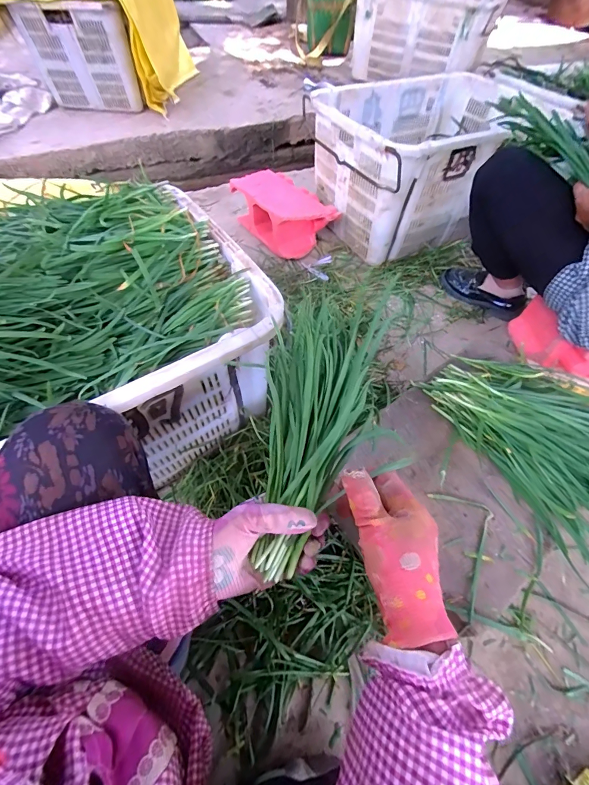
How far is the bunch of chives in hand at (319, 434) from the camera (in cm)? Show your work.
Edge pixels: (327, 296), (281, 581)
Actual size ≈ 29.8 cm
Size in pixels = √((327 − 281)² + (581 − 296)²) = 289 px
Focal length ≈ 340 px
Depth = focal length × actual size / size in pixels = 340 × 29.8 / 289 = 35.1 cm
